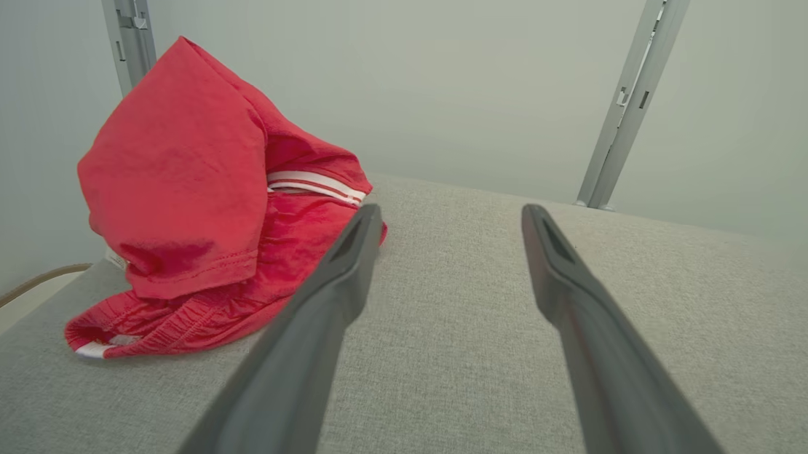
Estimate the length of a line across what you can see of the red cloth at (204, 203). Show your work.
Physical size ~ 21.2 cm
Endpoints: (97, 356), (273, 106)
Apparent size = sqrt((273 - 97)**2 + (356 - 106)**2) = 306 px
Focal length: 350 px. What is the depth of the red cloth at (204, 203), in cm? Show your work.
Distance from the camera = focal length * physical size / apparent size = 350 * 21.2 / 306 = 24.2 cm
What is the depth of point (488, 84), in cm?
71.3
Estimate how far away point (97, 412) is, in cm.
19.3
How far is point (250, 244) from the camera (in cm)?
23.9
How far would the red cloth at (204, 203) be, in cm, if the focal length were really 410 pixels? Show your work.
Distance from the camera = focal length * physical size / apparent size = 410 * 21.2 / 306 = 28.4 cm
